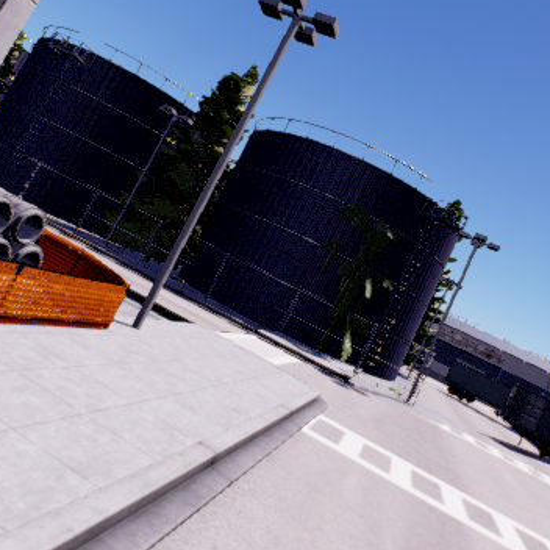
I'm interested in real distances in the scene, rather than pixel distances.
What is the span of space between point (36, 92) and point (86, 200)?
30.2ft

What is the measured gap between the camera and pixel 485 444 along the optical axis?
27.2m

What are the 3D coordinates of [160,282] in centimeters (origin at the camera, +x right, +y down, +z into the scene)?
(-298, 11, 1362)

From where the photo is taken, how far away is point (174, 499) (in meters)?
6.49

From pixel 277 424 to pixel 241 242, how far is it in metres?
22.3

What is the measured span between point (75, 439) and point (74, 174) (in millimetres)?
35257

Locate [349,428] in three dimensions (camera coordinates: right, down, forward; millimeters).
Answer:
(2275, 4485, 15229)

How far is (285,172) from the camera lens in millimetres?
32805

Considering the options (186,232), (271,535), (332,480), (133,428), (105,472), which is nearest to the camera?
(105,472)

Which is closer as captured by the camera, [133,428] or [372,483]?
[133,428]

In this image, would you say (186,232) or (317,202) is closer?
(186,232)

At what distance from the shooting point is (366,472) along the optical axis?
11.6 metres

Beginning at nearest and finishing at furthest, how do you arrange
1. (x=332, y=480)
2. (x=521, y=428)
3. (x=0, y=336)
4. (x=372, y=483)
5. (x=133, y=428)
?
(x=133, y=428)
(x=0, y=336)
(x=332, y=480)
(x=372, y=483)
(x=521, y=428)

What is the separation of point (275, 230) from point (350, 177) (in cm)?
592

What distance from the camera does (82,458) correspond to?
600 cm

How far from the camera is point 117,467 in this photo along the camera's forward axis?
20.2 feet

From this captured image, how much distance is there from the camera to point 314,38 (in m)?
14.5

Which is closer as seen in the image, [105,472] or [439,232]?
[105,472]

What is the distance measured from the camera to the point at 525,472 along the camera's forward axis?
23968 mm

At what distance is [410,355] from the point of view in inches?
1781

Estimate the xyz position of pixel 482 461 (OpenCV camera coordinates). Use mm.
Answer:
(8678, 7643, 20962)

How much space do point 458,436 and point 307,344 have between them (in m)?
10.2

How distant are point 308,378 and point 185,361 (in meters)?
9.12
